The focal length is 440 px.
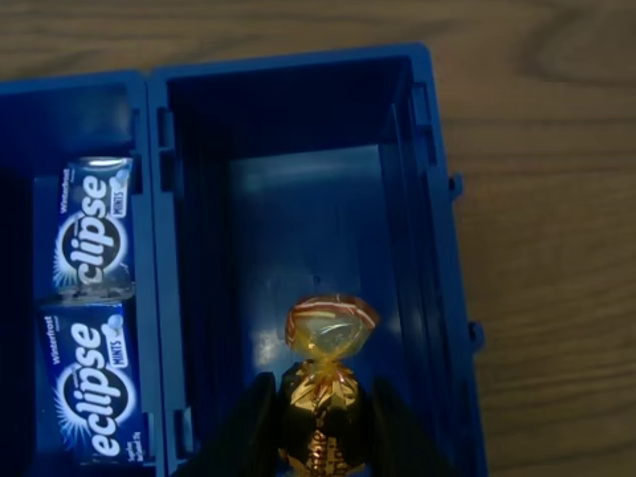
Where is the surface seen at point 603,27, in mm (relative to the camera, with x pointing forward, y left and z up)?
(246, -166, 123)

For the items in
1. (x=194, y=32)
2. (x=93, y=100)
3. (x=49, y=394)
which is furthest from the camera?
(x=194, y=32)

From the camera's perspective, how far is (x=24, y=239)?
216 mm

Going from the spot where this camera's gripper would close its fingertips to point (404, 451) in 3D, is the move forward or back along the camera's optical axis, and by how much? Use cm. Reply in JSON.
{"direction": "back", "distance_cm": 3.7}

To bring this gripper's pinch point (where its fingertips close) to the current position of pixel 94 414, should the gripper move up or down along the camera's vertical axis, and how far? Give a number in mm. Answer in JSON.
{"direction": "down", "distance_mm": 41}

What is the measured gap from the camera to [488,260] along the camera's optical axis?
8.80 inches

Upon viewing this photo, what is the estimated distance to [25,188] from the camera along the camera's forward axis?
21.9 cm

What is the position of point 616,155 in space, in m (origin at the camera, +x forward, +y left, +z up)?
(0.233, -0.165, 0.046)

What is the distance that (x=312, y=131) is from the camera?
205mm

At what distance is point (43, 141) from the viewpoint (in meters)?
0.18

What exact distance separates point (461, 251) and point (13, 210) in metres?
0.22

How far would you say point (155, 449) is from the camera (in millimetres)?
134

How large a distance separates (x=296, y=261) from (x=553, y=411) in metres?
0.15

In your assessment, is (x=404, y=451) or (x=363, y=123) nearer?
(x=404, y=451)

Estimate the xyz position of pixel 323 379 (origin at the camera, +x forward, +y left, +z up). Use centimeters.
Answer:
(8.4, -0.1, -2.7)

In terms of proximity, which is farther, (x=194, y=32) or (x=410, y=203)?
(x=194, y=32)

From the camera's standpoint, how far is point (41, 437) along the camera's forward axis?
8.10 inches

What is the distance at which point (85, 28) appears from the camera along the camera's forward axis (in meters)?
0.24

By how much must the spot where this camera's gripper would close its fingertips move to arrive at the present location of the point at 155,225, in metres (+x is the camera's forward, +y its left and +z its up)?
(0.046, 0.057, 0.036)

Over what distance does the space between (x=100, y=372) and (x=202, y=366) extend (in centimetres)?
5.1

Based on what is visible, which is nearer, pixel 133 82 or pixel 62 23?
pixel 133 82

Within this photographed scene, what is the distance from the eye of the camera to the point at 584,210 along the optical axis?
228 mm

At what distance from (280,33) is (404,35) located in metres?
0.07

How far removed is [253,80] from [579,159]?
0.18 metres

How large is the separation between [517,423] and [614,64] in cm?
20.6

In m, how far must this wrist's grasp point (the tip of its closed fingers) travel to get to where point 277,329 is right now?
0.12

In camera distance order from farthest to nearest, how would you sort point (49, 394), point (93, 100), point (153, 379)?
point (49, 394), point (93, 100), point (153, 379)
